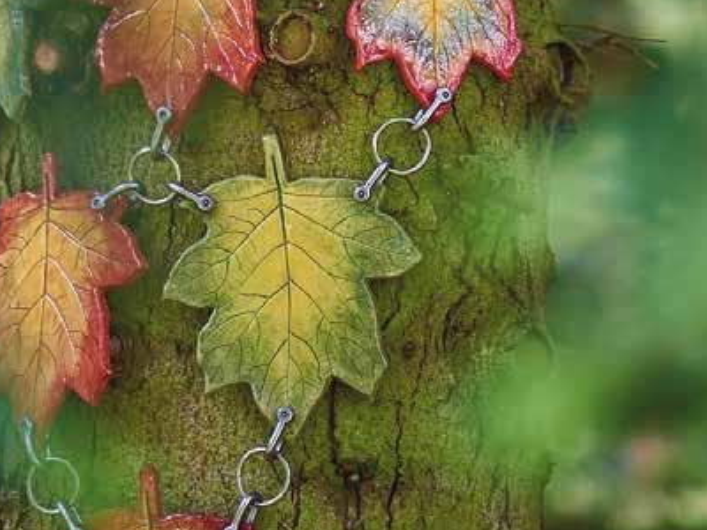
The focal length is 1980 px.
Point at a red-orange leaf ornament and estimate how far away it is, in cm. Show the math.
Location: (50, 299)
Opposite edges: (39, 430), (53, 158)
Size in the image = √((53 - 39)² + (430 - 158)²) = 272 px
True size ≈ 11.8 cm
Depth = focal length · true size / size in the image = 1980 · 11.8 / 272 = 85.9 cm
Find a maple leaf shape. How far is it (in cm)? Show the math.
Location: (288, 285)
Opposite edges: (278, 143), (296, 426)
Size in the image = √((296 - 278)² + (426 - 143)²) = 284 px
True size ≈ 11.9 cm
Depth = focal length · true size / size in the image = 1980 · 11.9 / 284 = 83.0 cm
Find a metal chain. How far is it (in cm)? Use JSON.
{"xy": [251, 495], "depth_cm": 83.8}
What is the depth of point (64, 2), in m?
0.88
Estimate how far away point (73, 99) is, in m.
0.88
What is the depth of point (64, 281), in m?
0.85
